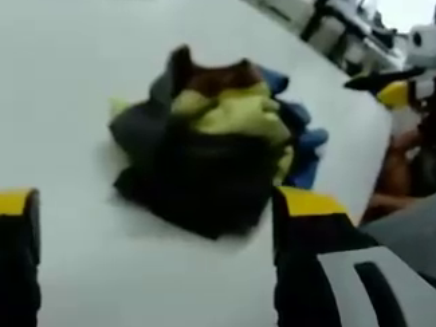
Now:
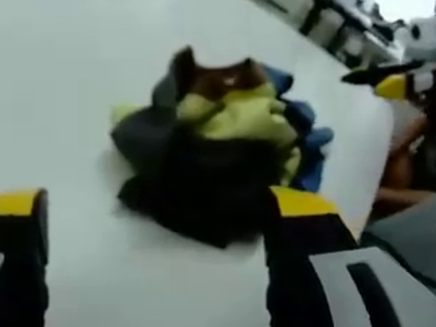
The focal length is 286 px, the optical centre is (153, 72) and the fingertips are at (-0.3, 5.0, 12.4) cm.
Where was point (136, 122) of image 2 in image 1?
[134, 115]
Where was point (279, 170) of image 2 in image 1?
[272, 167]
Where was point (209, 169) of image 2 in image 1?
[204, 162]
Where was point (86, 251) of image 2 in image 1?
[82, 243]
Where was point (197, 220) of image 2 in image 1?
[192, 212]
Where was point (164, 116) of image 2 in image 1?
[160, 110]
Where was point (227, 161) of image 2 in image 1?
[222, 155]
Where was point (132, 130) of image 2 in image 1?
[130, 123]
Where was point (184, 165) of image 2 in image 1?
[179, 157]
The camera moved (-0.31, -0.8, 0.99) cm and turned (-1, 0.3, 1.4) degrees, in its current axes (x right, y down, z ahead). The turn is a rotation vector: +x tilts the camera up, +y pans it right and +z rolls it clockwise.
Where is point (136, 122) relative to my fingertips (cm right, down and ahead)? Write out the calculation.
Same point in image 1: (134, 115)
Lens distortion: small
Corrected for the turn = (134, 115) rotated by (1, -0.3, -1.4) degrees = (134, 110)
Parallax in y = 110 - 122 = -12 px
Pixels from centre = 110 - 72 = 38 px
Depth = (focal length * move down - pixels from centre * move ahead) / parallax = (286 * (-0.8) - 38 * 0.99) / (-12) = (-228.8 - 37.62) / (-12) = -266.42 / (-12) = 22.2 cm
Right of the camera = (x - centre x) * depth / focal length = (136 - 153) * 22.2 / 286 = -1.3 cm
Down from the camera = (y - centre y) * depth / focal length = (122 - 72) * 22.2 / 286 = 3.9 cm
From the fingertips = (right, down, depth) - fingertips = (-1.3, 3.9, 22.2) - (-0.3, 5.0, 12.4) = (-1.0, -1.1, 9.8) cm
Between the fingers? no
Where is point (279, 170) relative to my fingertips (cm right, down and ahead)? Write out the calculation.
Same point in image 1: (272, 167)
Lens distortion: too large to triangulate
Depth by eye ≈ 23.9 cm
Right of the camera ≈ 11.9 cm
Down from the camera ≈ 9.2 cm
From the fingertips = (right, down, depth) - fingertips = (11.9, 9.2, 23.9) - (-0.3, 5.0, 12.4) = (12.2, 4.2, 11.5) cm
Between the fingers? no
